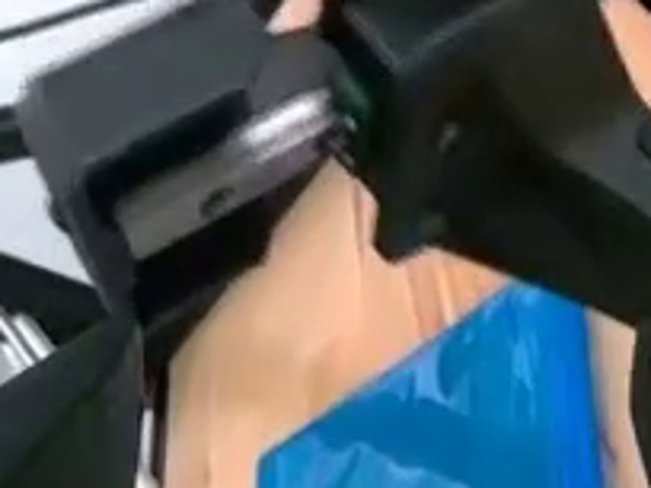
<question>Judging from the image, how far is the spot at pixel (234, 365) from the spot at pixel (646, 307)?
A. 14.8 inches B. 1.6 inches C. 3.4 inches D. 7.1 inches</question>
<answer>A</answer>
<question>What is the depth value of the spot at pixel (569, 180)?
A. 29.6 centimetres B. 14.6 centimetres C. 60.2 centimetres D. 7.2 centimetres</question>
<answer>B</answer>
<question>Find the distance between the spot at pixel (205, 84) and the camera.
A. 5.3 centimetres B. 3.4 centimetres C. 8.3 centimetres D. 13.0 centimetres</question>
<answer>D</answer>
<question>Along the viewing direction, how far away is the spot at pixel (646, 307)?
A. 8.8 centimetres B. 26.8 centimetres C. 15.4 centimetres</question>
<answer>C</answer>
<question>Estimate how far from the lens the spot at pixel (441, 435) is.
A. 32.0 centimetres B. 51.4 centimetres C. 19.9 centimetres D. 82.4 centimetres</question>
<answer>A</answer>
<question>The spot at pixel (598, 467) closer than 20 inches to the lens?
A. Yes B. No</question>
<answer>A</answer>
